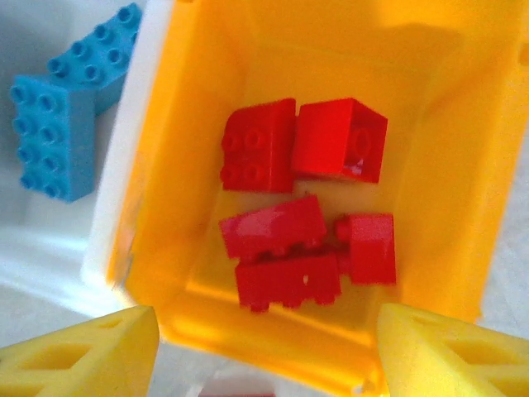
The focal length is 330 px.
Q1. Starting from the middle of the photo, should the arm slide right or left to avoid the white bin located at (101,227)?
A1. Right

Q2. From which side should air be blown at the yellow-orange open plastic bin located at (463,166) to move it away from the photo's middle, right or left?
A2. Left

